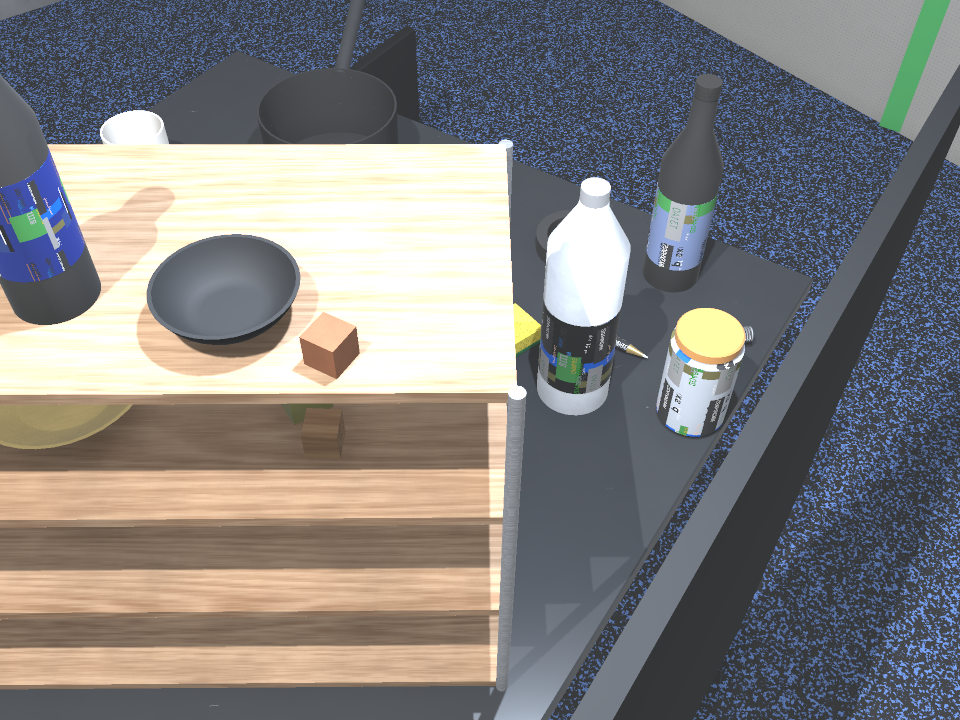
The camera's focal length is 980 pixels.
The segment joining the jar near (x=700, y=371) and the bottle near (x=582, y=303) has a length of 6 inches.
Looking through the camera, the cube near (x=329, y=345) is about 24 inches away.
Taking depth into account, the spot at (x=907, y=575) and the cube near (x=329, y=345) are 73 inches apart.
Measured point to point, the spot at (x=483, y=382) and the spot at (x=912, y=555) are 72 inches apart.
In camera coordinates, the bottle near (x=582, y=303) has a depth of 41 inches.
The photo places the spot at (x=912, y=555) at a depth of 84 inches.
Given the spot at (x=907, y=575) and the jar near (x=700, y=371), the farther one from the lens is the spot at (x=907, y=575).
